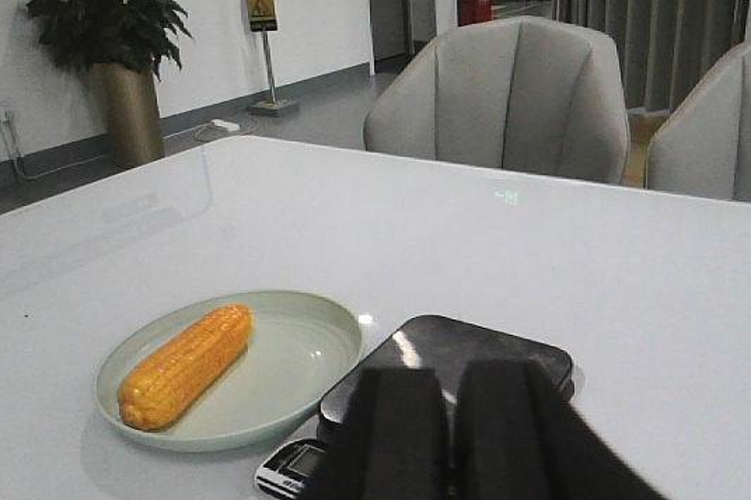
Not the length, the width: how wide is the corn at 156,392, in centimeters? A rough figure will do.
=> About 4 centimeters
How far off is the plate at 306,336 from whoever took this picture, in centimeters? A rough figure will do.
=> About 58 centimeters
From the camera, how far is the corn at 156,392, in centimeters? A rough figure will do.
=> About 47 centimeters
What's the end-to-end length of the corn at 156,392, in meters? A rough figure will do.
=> About 0.13 meters
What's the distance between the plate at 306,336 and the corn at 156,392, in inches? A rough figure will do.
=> About 5 inches
